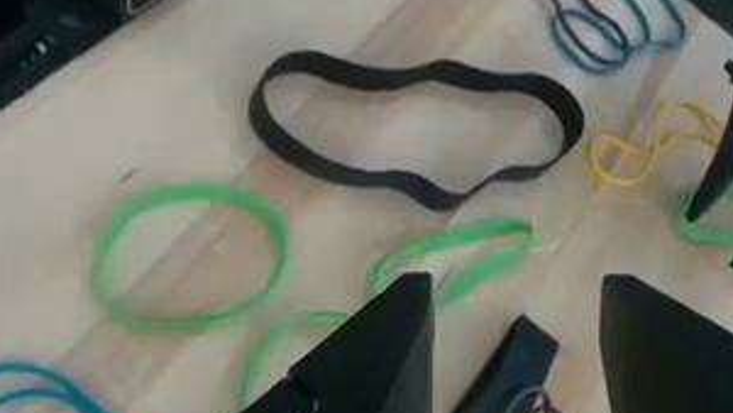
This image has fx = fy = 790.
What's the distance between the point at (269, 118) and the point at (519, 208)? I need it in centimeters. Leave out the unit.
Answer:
11.1
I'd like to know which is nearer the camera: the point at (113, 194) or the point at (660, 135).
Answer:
point at (113, 194)
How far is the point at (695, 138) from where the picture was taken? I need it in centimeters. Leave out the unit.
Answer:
39.3
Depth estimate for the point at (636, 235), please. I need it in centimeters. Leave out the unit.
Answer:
35.4
